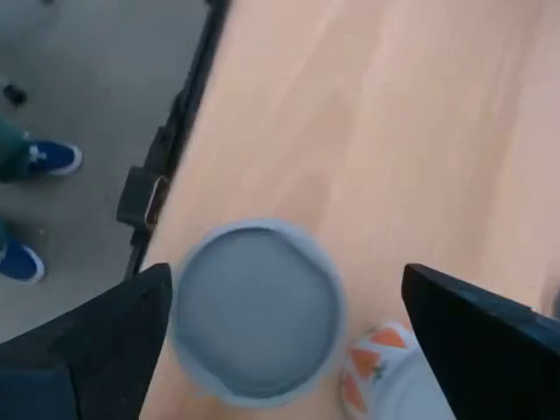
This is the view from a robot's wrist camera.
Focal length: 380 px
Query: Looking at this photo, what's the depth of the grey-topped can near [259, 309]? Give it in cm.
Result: 13.9 centimeters
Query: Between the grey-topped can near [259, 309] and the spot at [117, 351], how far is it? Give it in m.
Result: 0.073 meters
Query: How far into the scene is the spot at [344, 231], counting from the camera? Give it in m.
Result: 0.198 meters
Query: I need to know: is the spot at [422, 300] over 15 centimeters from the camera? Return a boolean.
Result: false
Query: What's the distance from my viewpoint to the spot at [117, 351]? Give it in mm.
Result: 71 millimeters
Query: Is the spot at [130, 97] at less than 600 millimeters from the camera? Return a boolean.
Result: false
